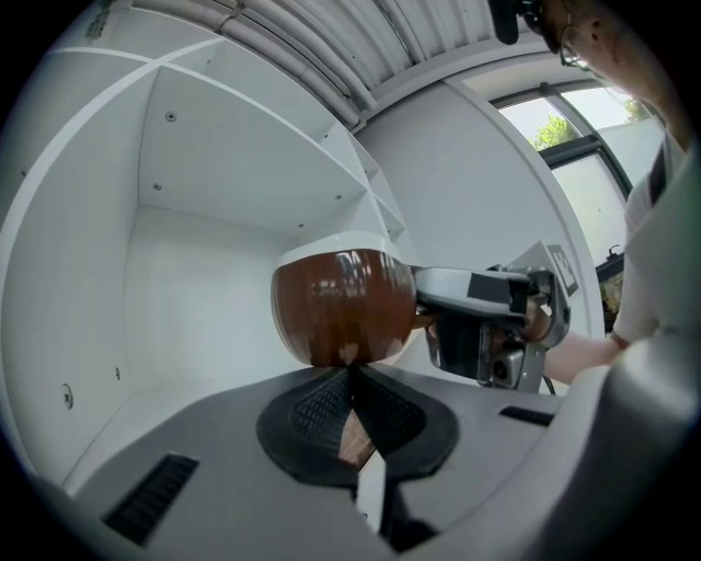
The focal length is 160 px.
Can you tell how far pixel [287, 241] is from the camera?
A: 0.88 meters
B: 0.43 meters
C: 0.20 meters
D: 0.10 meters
B
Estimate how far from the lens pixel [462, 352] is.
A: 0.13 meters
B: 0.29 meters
A
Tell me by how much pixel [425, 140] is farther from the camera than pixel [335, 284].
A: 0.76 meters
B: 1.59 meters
A
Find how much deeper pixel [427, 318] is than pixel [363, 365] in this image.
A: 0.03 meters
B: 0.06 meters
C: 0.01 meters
A
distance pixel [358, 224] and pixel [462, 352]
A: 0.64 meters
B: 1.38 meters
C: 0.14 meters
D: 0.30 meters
D
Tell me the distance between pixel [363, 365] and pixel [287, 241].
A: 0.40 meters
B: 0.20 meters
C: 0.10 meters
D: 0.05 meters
A
